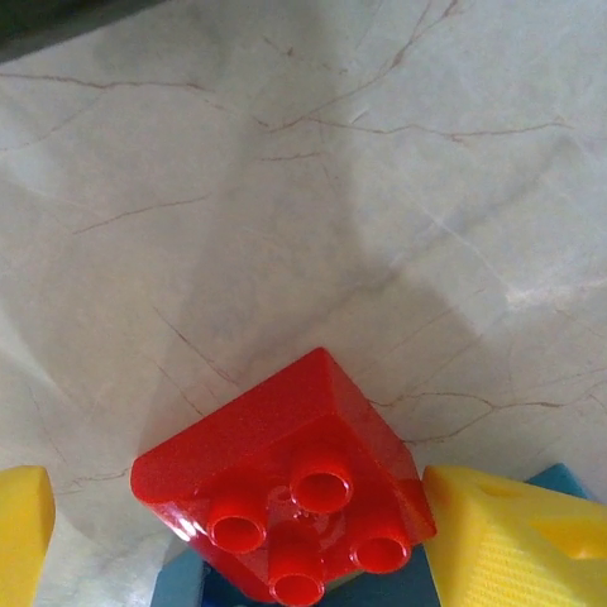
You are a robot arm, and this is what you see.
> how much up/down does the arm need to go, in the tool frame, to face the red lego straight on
1.4 centimetres up.
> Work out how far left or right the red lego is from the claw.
0.9 centimetres to the right.
